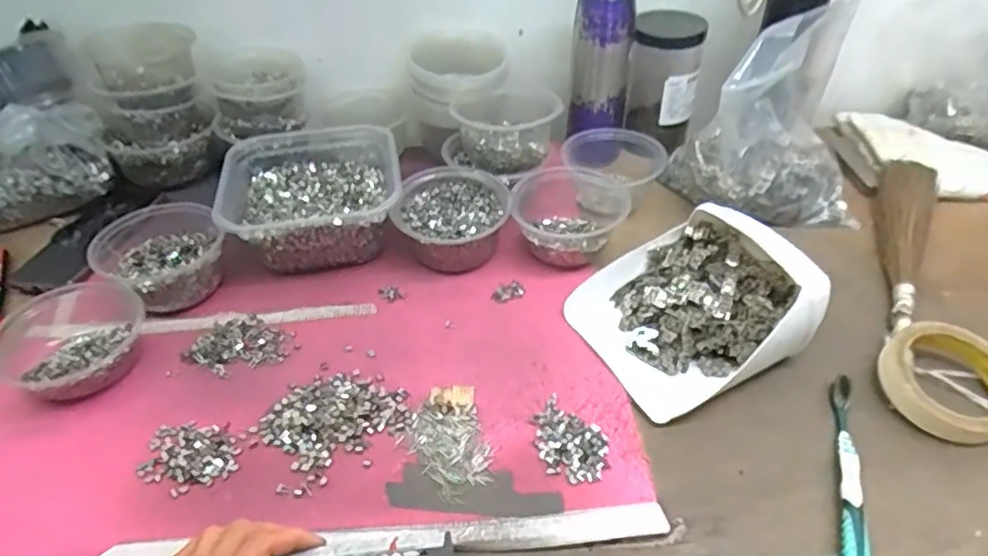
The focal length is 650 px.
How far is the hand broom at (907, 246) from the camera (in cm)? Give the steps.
Opposite edges: (922, 164), (891, 334)
True size ≈ 17.2 cm
Size in pixels = √((922 − 891)² + (334 − 164)²) = 173 px
Depth = focal length × true size / size in pixels = 650 × 17.2 / 173 = 64.6 cm
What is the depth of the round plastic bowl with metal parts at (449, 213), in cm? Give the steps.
Opposite edges: (389, 218), (509, 218)
True size ≈ 12.1 cm
Size in pixels = 509 − 389 = 120 px
Depth = focal length × true size / size in pixels = 650 × 12.1 / 120 = 65.5 cm
